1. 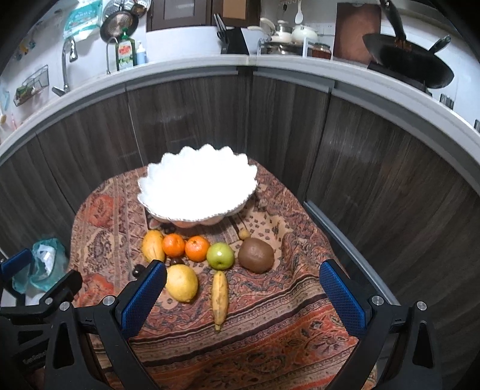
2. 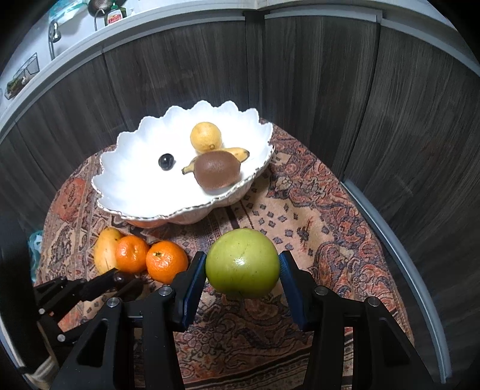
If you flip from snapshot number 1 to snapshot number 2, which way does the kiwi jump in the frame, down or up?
up
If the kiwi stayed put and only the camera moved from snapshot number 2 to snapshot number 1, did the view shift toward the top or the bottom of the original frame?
the top
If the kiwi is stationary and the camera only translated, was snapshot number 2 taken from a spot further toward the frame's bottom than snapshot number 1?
yes
